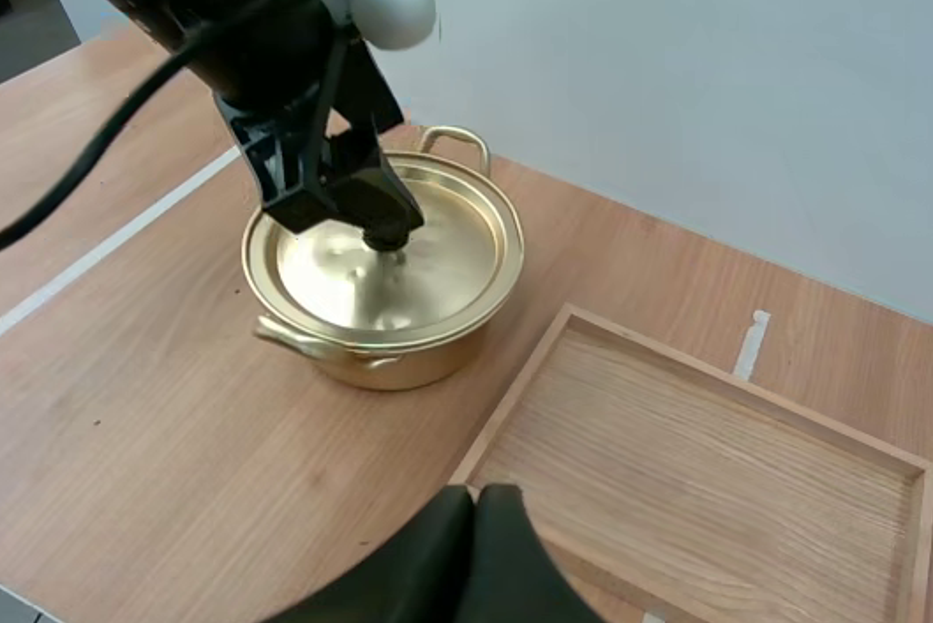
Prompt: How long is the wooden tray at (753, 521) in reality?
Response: around 25.8 cm

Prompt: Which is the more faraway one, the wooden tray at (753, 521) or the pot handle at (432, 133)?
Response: the pot handle

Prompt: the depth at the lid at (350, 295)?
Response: around 39.0 cm

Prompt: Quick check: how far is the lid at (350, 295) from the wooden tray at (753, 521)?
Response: around 26.8 cm

